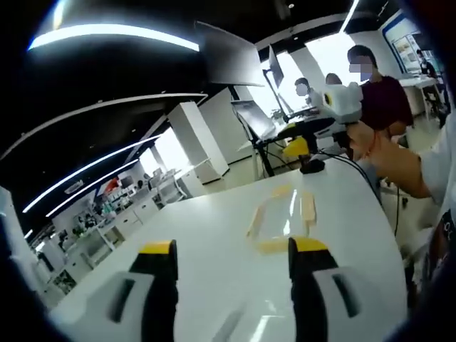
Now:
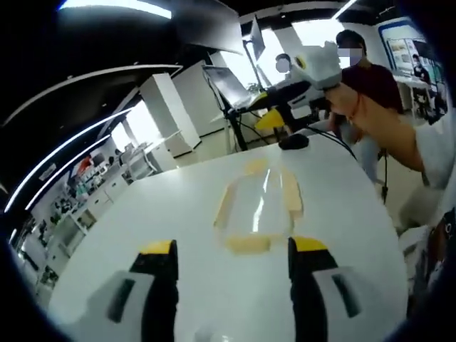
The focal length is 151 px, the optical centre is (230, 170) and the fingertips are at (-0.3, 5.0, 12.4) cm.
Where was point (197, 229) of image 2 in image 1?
[232, 241]
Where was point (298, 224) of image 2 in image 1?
[311, 231]
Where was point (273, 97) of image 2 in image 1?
[300, 129]
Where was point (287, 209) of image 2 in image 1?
[304, 222]
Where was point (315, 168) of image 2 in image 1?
[329, 188]
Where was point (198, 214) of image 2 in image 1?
[232, 229]
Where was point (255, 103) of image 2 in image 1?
[280, 134]
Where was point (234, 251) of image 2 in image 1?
[263, 255]
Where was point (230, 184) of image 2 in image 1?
[259, 207]
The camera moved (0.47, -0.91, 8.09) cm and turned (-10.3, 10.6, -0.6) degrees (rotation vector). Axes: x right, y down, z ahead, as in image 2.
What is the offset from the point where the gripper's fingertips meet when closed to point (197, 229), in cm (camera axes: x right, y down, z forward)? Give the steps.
In image 1: (232, 241)
Lens distortion: too large to triangulate
Depth by eye ≈ 28.9 cm
Right of the camera ≈ -6.8 cm
Down from the camera ≈ 12.2 cm
From the fingertips = (right, down, depth) − fingertips = (-6.8, 12.2, 28.9) − (-0.3, 5.0, 12.4) = (-6.5, 7.2, 16.5) cm
Between the fingers? no
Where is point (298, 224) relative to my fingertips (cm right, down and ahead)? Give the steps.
In image 1: (311, 231)
Lens distortion: too large to triangulate
Depth by eye ≈ 20.9 cm
Right of the camera ≈ 10.6 cm
Down from the camera ≈ 8.4 cm
From the fingertips = (right, down, depth) − fingertips = (10.6, 8.4, 20.9) − (-0.3, 5.0, 12.4) = (10.9, 3.4, 8.5) cm
Between the fingers? no
